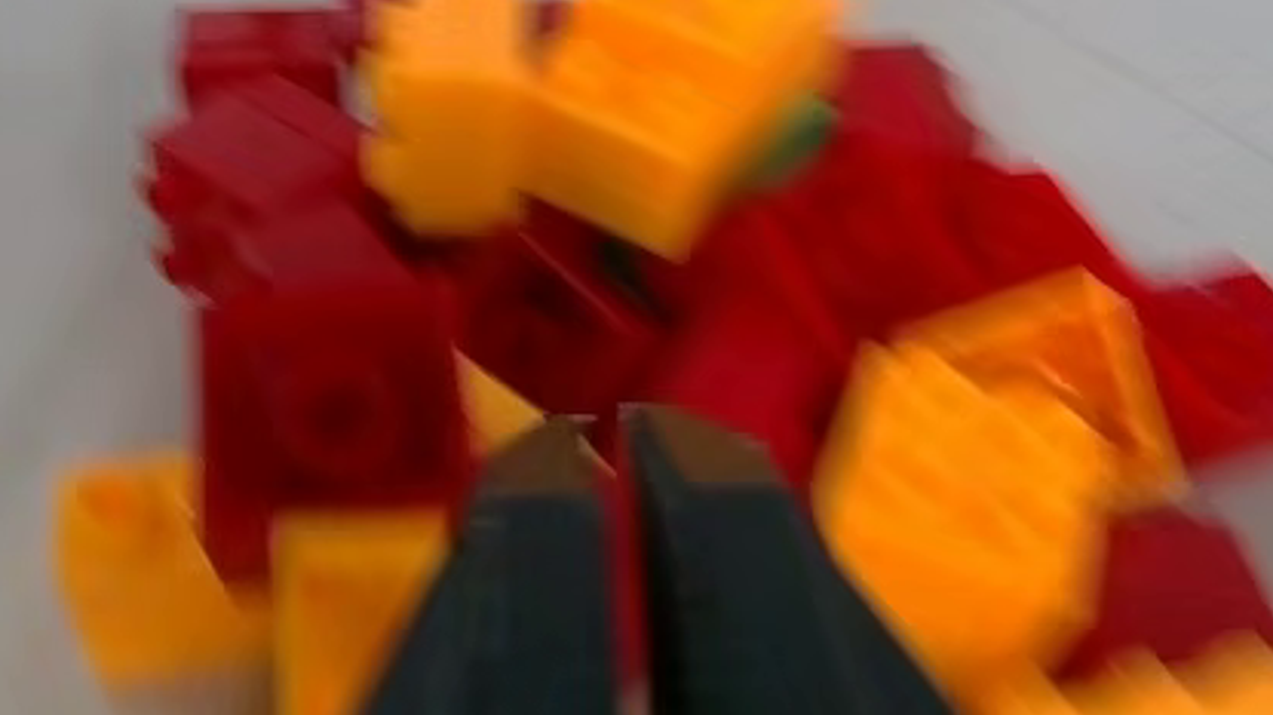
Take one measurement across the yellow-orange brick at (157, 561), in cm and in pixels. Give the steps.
Real span ≈ 2.9 cm
Edge pixels: (143, 459), (174, 675)
Apparent span = √((174 - 143)² + (675 - 459)²) = 218 px
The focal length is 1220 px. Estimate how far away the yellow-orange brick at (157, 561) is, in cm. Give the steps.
Depth = focal length · real span / apparent span = 1220 · 2.9 / 218 = 16.2 cm
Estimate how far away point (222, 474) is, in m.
0.139
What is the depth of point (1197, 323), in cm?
18.8
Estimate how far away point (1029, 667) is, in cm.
14.3
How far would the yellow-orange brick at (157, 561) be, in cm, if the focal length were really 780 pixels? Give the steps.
Depth = focal length · real span / apparent span = 780 · 2.9 / 218 = 10.4 cm
